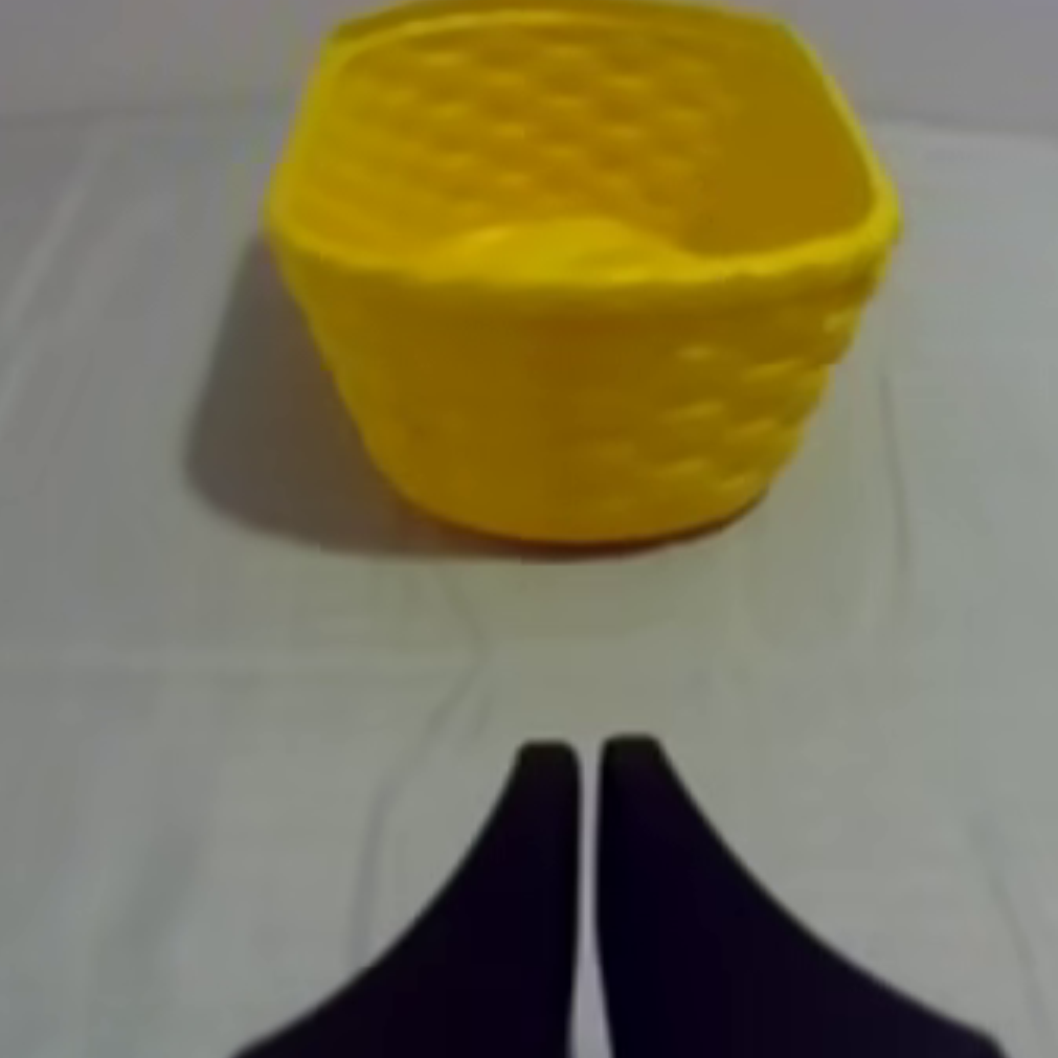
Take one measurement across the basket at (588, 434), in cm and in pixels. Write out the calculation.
True size ≈ 17.7 cm
Edges: (277, 268), (883, 268)
Size in pixels = 883 − 277 = 606 px
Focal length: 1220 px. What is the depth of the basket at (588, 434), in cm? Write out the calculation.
Distance = focal length × true size ÷ size in pixels = 1220 × 17.7 ÷ 606 = 35.6 cm
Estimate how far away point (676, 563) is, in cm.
40.2
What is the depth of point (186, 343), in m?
0.486
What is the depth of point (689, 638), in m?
0.378
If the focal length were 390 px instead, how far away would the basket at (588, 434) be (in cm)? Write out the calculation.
Distance = focal length × true size ÷ size in pixels = 390 × 17.7 ÷ 606 = 11.4 cm
